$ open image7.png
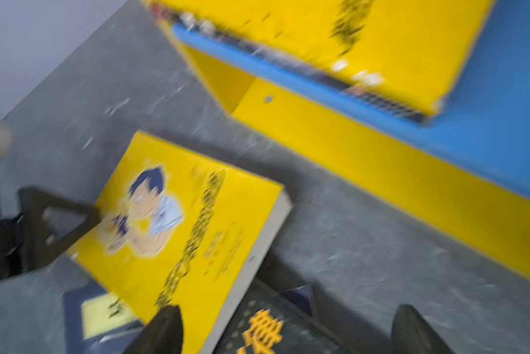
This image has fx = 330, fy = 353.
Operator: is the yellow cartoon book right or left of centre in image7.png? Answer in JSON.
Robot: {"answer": "left"}
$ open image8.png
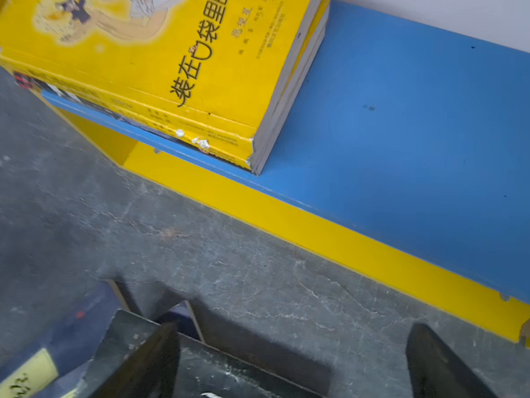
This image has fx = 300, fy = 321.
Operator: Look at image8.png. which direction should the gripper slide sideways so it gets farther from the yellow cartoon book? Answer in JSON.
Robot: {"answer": "right"}
